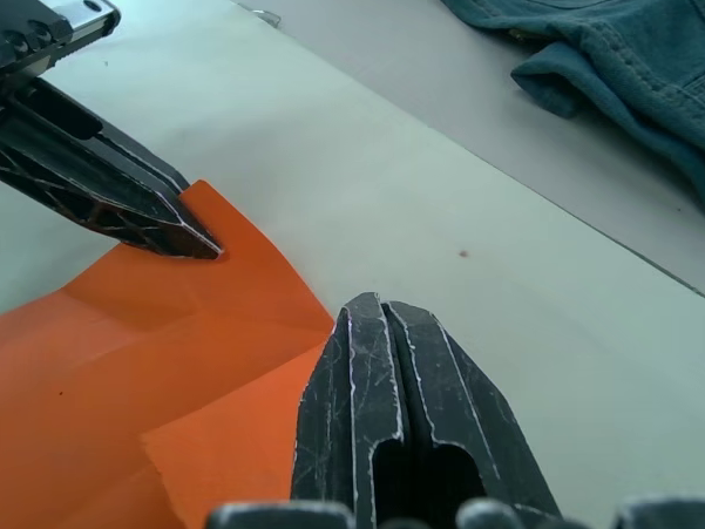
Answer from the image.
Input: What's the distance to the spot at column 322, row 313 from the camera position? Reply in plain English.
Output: Estimated at 155 mm.
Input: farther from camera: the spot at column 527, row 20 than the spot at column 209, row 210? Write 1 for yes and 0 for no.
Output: 1
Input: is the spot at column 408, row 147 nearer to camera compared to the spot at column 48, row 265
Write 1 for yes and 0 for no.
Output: 0
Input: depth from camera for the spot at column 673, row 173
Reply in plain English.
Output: Close to 243 mm.
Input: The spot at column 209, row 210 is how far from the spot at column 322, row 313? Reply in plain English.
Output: Roughly 54 mm.
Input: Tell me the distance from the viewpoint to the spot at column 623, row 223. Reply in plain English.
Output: 212 mm, roughly.
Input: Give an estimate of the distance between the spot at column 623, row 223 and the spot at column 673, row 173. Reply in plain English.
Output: They're about 64 mm apart.
